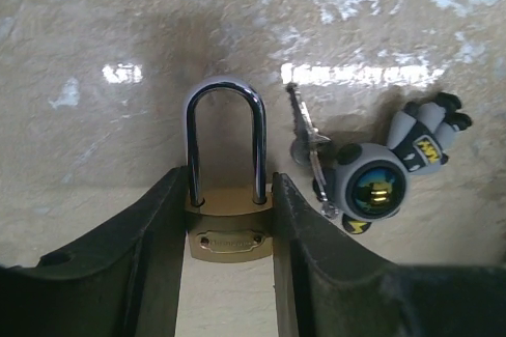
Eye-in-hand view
The width across the padlock seen at x=228, y=220 works out to 2.5 centimeters.
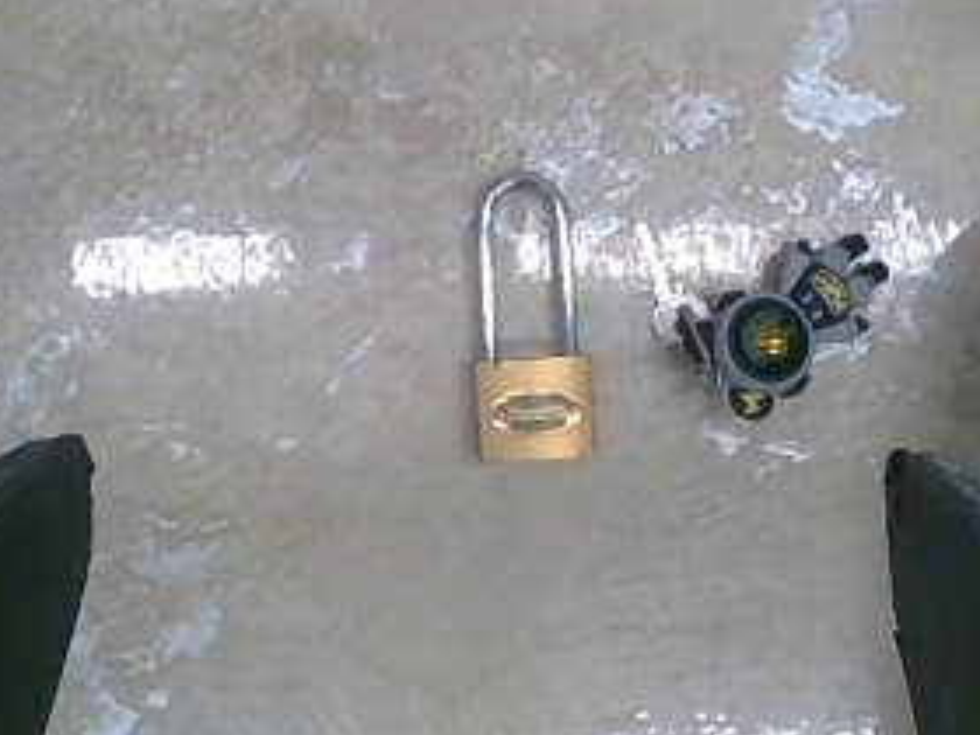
The width across the small brass padlock seen at x=530, y=404 works out to 2.5 centimeters.
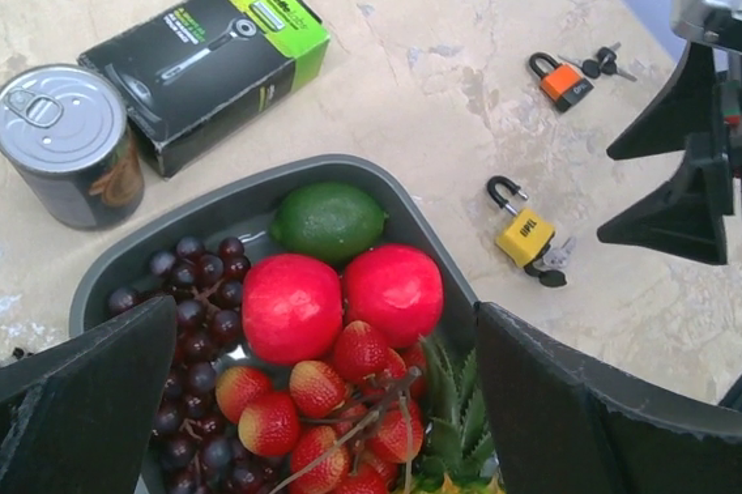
The width across the orange padlock seen at x=564, y=85 works out to 4.1 centimeters.
